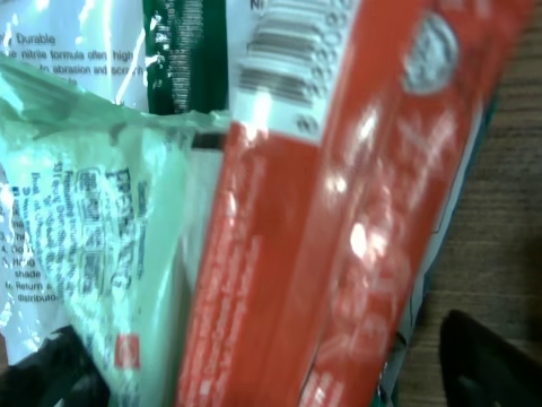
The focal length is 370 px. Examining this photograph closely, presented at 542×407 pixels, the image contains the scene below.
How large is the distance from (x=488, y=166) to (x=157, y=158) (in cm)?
8.1

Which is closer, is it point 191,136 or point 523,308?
point 191,136

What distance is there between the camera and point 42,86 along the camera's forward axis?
0.072 meters

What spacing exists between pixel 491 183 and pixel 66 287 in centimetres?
10.0

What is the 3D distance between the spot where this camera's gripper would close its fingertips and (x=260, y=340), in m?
0.043

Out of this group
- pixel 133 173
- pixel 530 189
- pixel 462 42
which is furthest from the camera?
pixel 530 189

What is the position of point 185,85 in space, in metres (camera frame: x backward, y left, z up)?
(-0.091, 0.021, 0.029)

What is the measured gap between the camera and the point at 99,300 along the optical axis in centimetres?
6.5

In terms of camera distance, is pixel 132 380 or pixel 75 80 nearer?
pixel 132 380

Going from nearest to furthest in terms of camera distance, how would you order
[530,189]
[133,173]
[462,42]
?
[462,42] → [133,173] → [530,189]

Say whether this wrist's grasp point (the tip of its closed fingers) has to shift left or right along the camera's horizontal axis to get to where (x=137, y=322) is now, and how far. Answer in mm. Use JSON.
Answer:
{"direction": "left", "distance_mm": 26}

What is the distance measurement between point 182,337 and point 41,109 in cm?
4.9

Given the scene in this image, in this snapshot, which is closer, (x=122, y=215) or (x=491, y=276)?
(x=122, y=215)

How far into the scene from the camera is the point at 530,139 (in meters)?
0.089

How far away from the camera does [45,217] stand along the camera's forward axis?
2.58 inches

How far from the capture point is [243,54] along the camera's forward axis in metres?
0.088

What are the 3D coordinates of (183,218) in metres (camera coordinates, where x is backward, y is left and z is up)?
(-0.062, 0.015, -0.003)

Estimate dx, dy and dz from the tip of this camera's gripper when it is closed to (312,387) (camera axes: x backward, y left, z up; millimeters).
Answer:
(41, -3, 7)

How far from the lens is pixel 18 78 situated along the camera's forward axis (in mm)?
70

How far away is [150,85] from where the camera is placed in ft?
0.305

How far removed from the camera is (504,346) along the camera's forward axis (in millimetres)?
68

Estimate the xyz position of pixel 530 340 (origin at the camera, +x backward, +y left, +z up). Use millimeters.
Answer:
(-99, -73, -38)

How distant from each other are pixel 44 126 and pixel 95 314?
0.035 metres

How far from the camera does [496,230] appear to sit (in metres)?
0.095

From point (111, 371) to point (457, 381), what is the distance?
0.213ft
